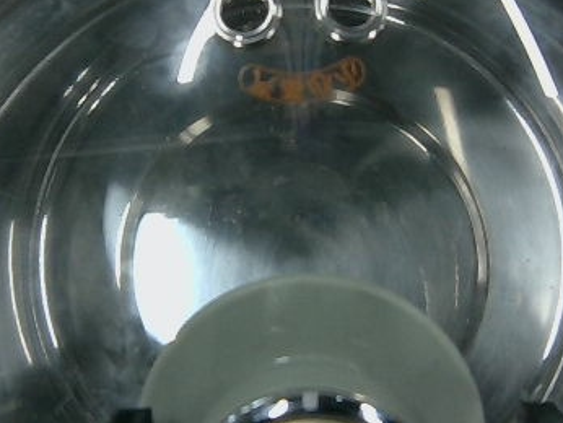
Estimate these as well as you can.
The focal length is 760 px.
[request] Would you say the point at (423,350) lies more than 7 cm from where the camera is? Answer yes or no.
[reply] yes
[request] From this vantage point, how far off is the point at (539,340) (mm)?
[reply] 261 mm
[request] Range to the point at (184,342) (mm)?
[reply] 154 mm
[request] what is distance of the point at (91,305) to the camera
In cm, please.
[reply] 26.5 cm
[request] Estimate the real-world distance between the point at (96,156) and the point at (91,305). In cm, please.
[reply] 5.3 cm
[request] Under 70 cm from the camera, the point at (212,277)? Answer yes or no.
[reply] yes
